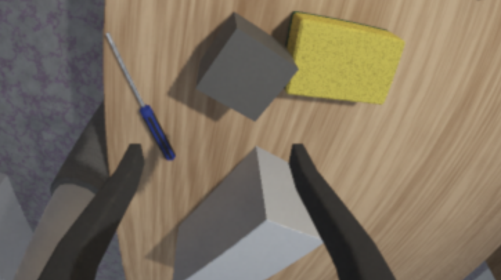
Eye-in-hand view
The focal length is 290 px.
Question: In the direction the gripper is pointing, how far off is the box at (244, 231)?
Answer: ~5.2 cm

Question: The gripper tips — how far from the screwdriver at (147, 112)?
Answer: ~16.0 cm

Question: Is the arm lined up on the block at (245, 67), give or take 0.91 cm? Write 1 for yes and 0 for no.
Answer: 0

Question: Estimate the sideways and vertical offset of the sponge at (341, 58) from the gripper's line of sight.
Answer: right by 10.0 cm / up by 0.5 cm

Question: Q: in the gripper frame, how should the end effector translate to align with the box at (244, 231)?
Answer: right by 2.3 cm / down by 13.4 cm

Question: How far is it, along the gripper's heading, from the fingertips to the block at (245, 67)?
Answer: ~9.0 cm

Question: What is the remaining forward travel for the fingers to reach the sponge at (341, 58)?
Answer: ~10.9 cm

